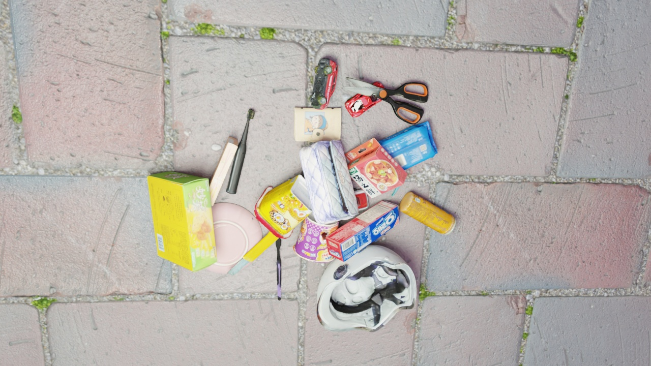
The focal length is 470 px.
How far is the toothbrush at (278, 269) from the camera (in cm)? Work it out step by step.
Edges: (278, 237), (278, 300)
Real span across the view ≈ 16.5 cm
Span in the image = 300 - 237 = 63 px
Depth = focal length * real span / span in the image = 470 * 16.5 / 63 = 123.1 cm
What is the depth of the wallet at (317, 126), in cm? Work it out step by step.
Edges: (294, 124), (341, 124)
Real span across the view ≈ 11.6 cm
Span in the image = 341 - 294 = 47 px
Depth = focal length * real span / span in the image = 470 * 11.6 / 47 = 116.0 cm
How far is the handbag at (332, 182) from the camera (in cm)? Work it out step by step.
Edges: (319, 141), (337, 221)
Real span across the view ≈ 19.5 cm
Span in the image = sqrt((337 - 319)^2 + (221 - 141)^2) = 82 px
Depth = focal length * real span / span in the image = 470 * 19.5 / 82 = 111.8 cm
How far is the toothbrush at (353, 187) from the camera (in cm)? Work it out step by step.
Edges: (303, 183), (363, 190)
Real span across the view ≈ 15.2 cm
Span in the image = sqrt((363 - 303)^2 + (190 - 183)^2) = 60 px
Depth = focal length * real span / span in the image = 470 * 15.2 / 60 = 119.1 cm
